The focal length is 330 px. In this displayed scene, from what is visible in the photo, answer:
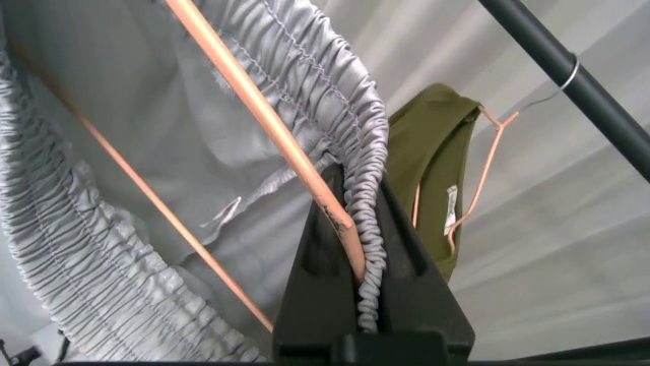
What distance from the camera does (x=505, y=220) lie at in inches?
38.61

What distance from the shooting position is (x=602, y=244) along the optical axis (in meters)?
0.834

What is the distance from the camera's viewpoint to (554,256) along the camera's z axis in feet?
3.008

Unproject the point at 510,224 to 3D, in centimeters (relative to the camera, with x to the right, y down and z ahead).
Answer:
(56.9, 13.1, 96.8)

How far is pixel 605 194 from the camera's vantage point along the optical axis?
0.799 metres

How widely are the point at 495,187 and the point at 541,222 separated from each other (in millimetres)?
156

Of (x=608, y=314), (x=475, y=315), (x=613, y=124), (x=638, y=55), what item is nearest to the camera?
(x=613, y=124)

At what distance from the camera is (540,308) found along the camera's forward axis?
39.07 inches

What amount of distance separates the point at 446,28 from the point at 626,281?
834mm

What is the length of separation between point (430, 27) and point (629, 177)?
64.5 centimetres

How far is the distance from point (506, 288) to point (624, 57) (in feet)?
2.314

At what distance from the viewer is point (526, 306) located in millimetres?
1020

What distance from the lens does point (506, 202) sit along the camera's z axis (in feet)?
3.169

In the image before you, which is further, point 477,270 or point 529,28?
point 477,270

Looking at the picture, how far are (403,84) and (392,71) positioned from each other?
0.200 ft

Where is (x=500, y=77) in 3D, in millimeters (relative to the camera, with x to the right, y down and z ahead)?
(500, -285, 899)

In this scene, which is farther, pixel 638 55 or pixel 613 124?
pixel 638 55

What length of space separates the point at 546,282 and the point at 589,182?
1.081ft

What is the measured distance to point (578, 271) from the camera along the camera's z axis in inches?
35.08

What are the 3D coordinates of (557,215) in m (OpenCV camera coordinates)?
(0.648, 0.095, 0.880)

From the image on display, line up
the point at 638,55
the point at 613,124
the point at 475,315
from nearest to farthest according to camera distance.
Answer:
the point at 613,124 < the point at 638,55 < the point at 475,315

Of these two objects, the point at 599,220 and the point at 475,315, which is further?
the point at 475,315

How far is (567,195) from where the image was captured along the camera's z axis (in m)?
0.851
